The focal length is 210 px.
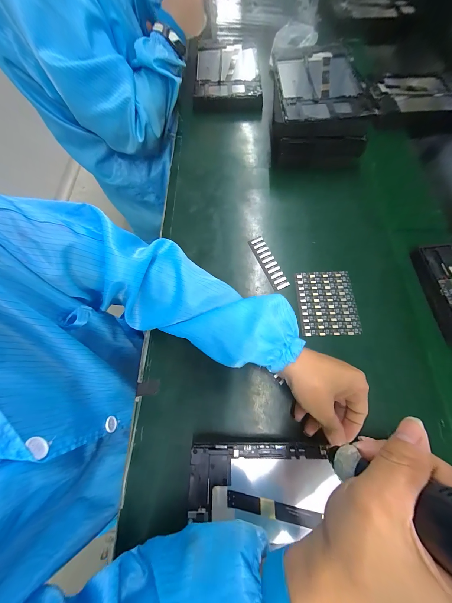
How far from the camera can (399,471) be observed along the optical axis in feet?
0.38

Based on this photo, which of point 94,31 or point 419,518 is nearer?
point 419,518

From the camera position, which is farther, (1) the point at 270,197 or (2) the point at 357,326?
(1) the point at 270,197

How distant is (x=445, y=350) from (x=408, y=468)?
0.26 metres

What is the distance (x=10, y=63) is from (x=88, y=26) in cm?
15.9

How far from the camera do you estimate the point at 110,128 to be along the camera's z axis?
44.4cm

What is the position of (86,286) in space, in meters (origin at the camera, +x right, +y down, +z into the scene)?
(-0.149, -0.017, 0.237)

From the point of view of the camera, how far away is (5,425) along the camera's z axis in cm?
15.9

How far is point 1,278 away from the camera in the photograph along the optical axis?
177mm

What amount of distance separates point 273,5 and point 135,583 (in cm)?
109.9

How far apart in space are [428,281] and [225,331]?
31.4cm

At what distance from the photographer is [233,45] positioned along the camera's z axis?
509mm

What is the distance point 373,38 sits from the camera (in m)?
0.63

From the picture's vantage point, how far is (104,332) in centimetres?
28.2

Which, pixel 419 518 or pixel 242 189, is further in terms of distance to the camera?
pixel 242 189

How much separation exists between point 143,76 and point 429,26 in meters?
0.91

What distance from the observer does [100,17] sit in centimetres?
34.9

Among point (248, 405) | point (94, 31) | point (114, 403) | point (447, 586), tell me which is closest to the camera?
point (447, 586)

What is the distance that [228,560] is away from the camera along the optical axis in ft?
0.47

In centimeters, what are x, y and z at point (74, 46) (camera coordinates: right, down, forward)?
(-23.6, -39.9, 34.1)

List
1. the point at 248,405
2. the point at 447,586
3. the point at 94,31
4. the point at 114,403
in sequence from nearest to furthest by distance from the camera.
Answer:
the point at 447,586, the point at 248,405, the point at 114,403, the point at 94,31

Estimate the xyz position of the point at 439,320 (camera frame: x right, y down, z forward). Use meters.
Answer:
(0.301, 0.025, 0.286)

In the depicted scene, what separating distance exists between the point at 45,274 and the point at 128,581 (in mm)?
286
